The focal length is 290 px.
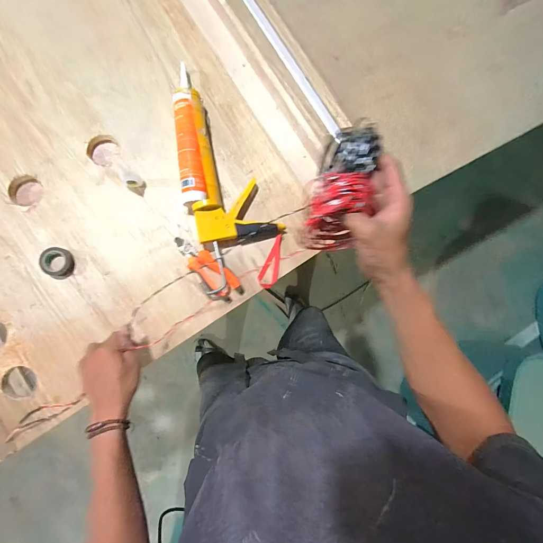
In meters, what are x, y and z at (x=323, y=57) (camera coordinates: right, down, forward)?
(0.119, -0.492, 0.674)

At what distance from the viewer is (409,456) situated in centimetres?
22.6

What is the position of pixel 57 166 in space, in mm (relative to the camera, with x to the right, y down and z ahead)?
(-411, -201, 565)

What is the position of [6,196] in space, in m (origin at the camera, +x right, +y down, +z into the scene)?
(-0.504, -0.143, 0.556)

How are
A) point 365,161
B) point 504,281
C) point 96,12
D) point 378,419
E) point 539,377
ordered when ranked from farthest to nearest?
point 504,281 > point 539,377 > point 96,12 > point 365,161 > point 378,419

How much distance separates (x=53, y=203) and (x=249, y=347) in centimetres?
109.1

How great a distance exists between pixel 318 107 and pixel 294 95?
58 mm

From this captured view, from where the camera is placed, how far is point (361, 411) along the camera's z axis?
12.12 inches

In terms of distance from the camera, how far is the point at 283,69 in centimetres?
63.6

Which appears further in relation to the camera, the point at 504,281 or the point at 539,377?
the point at 504,281

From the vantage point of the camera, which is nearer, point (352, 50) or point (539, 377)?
point (352, 50)

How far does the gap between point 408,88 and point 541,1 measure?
0.48 metres

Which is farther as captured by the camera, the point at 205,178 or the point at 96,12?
the point at 96,12

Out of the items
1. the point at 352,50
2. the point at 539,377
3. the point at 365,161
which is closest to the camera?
the point at 365,161

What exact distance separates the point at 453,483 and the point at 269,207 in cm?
51.1

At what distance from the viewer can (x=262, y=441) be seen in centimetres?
32.8

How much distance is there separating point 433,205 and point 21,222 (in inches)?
68.74

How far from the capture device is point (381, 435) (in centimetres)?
25.9

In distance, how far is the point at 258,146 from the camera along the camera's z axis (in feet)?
2.03

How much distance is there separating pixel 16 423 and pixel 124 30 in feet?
2.60

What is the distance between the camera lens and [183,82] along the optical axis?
0.58m

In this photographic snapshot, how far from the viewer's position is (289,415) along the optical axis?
0.35m

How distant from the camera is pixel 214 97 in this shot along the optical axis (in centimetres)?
61.8
